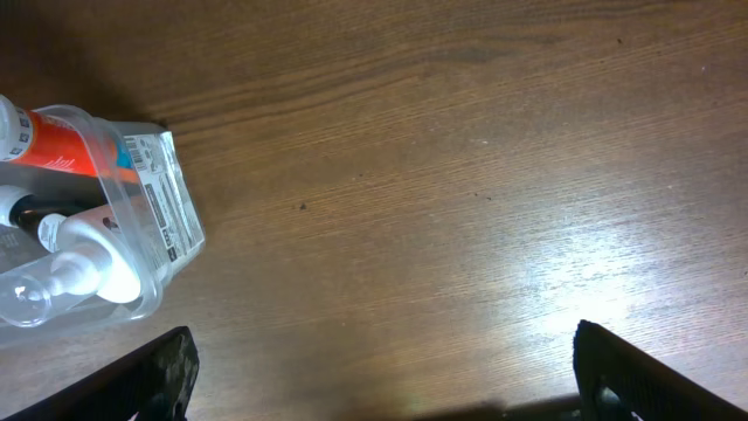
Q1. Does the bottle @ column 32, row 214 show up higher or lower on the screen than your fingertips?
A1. higher

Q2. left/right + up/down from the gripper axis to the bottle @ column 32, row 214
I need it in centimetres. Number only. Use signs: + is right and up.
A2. (-26.5, -5.4)

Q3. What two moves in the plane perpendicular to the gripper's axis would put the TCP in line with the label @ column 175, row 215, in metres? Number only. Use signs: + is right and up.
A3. (-0.143, -0.047)

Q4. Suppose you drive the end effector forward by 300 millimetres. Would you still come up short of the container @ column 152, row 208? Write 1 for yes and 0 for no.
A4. 0

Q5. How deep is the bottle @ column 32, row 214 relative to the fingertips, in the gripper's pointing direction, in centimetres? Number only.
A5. 19.0

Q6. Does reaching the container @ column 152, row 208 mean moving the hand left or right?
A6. left

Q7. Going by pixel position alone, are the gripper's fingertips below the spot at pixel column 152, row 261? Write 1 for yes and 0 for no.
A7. 1

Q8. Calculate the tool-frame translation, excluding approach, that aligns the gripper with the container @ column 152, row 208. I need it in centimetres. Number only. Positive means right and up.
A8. (-14.5, -3.2)

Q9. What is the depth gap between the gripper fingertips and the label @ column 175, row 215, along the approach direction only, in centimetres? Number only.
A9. 17.6

